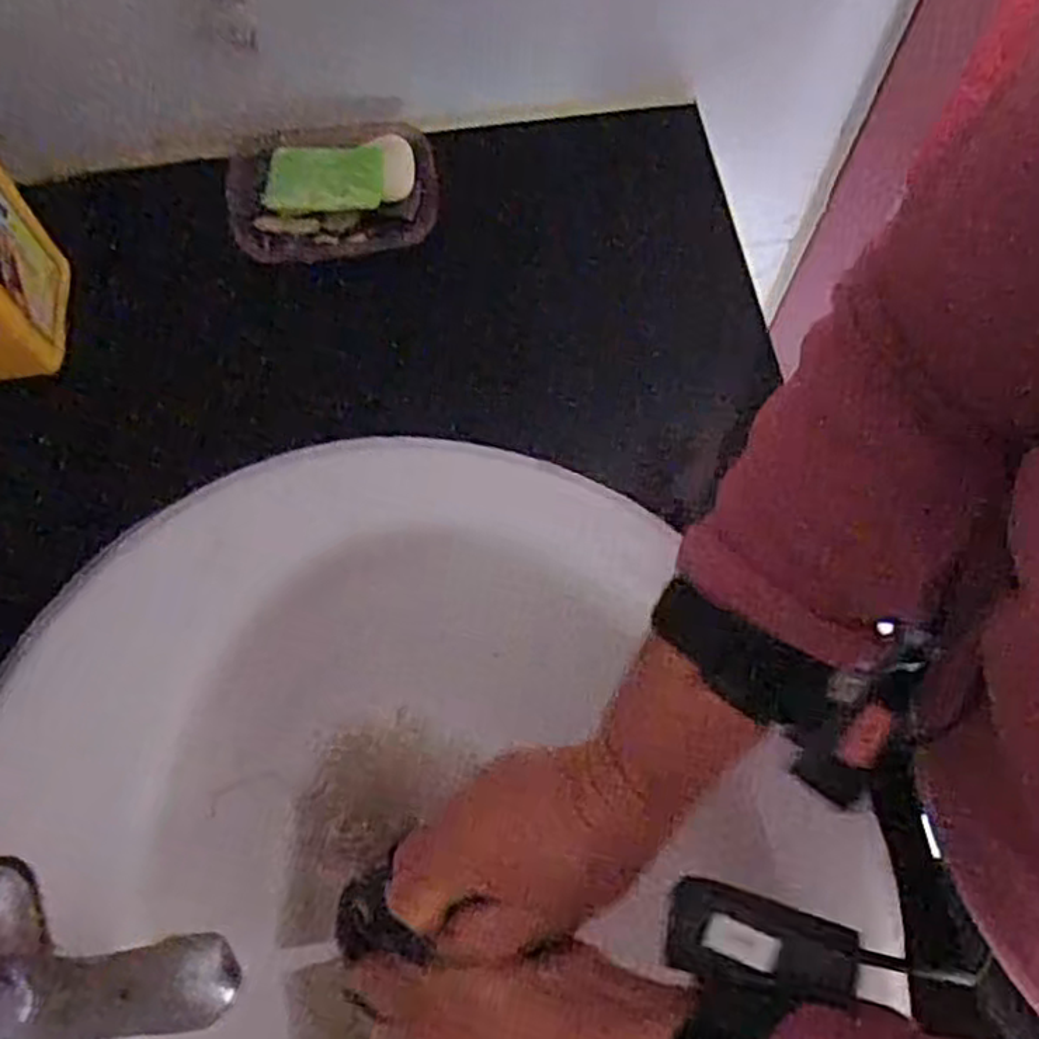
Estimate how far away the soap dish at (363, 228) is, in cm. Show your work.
Endpoints: (225, 201), (439, 186)
True span ≈ 13.5 cm
Span in pixels = sqrt((439 - 225)^2 + (201 - 186)^2) = 215 px
Focal length ≈ 920 px
Distance = focal length * true span / span in pixels = 920 * 13.5 / 215 = 57.8 cm
